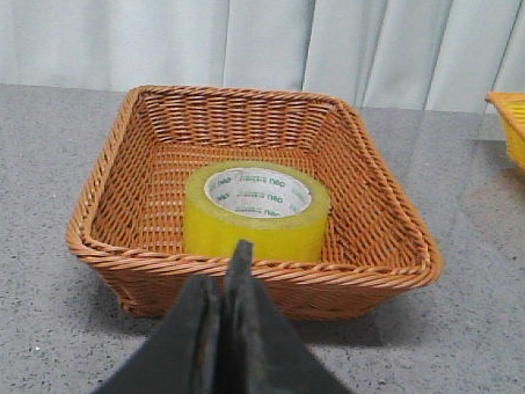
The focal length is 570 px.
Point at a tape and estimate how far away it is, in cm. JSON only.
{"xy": [262, 202], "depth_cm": 47.8}
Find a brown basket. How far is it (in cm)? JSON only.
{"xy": [172, 131], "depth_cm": 63.1}
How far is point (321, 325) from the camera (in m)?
0.399
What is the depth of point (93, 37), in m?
0.770
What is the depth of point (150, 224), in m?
0.480
